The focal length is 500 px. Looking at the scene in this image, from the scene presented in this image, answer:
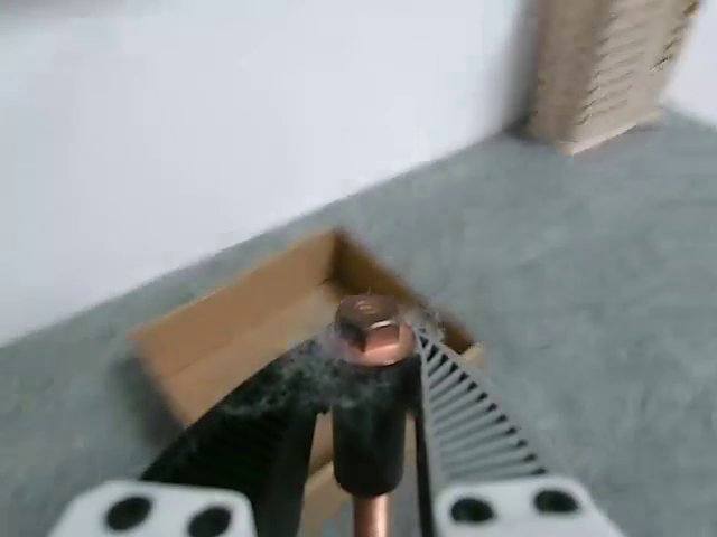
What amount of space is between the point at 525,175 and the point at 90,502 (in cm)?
50.7

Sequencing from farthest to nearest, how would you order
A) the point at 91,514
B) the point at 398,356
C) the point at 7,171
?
the point at 7,171, the point at 398,356, the point at 91,514

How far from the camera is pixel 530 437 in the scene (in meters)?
0.092

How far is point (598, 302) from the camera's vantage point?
38.9 cm

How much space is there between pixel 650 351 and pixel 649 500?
0.359 ft

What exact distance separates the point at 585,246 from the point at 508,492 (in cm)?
40.0

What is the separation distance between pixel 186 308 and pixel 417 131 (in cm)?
29.6

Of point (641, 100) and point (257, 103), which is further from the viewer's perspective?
point (641, 100)

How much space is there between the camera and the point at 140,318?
0.401m

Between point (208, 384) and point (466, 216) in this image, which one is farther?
point (466, 216)

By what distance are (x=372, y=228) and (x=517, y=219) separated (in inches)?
5.25

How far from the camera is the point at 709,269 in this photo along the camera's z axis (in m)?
0.408

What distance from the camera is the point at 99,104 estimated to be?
331mm

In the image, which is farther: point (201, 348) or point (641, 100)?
point (641, 100)

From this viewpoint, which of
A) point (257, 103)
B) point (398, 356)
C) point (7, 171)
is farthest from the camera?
point (257, 103)

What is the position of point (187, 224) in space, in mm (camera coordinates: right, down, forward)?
(-142, -38, 421)

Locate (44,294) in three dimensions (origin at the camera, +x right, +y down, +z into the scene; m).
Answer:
(-0.238, 0.019, 0.385)

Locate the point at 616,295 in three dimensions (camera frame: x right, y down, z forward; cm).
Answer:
(20.1, 2.0, 39.3)

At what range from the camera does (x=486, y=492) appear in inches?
3.02

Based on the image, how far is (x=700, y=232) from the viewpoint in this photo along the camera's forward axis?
17.34 inches

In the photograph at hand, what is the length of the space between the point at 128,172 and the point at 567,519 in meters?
0.371

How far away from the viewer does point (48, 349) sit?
384mm

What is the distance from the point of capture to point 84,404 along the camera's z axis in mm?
347
